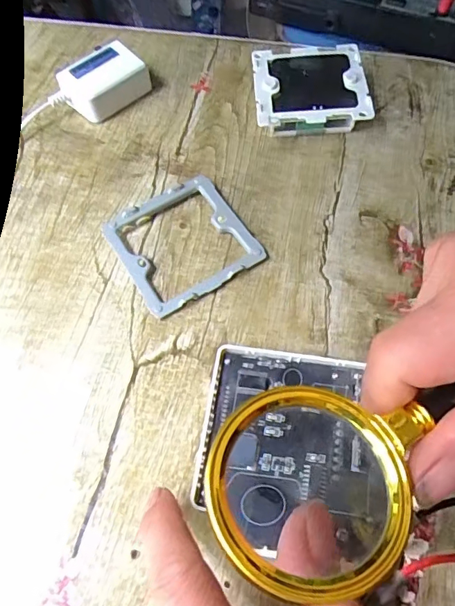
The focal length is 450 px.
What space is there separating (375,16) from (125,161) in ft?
0.805

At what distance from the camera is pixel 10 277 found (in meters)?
0.305

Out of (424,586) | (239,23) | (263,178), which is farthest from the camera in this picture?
(239,23)

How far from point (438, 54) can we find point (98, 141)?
0.971 feet

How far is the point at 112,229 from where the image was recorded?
30.9 centimetres

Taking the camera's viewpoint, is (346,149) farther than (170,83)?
No

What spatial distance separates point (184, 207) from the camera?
32.5 centimetres

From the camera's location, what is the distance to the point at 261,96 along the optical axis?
33.5 centimetres

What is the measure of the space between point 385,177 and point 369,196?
23 millimetres

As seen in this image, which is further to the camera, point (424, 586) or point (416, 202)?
point (416, 202)

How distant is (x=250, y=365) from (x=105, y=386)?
8.6 cm

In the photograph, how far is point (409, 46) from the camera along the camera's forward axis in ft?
1.281

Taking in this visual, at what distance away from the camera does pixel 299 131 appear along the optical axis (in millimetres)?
349

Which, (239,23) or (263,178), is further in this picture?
(239,23)

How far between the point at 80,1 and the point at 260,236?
528 mm

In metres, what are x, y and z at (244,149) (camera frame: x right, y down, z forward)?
(0.013, -0.118, 0.349)

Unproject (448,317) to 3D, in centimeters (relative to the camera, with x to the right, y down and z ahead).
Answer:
(7.5, 0.5, 15.3)

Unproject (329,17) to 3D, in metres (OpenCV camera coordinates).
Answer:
(0.090, -0.252, 0.401)

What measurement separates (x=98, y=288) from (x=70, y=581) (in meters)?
0.164

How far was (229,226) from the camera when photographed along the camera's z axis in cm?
30.8

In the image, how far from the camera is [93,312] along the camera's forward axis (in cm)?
29.0

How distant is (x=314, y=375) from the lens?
0.251 metres

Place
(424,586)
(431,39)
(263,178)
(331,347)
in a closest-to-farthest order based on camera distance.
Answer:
1. (424,586)
2. (331,347)
3. (263,178)
4. (431,39)
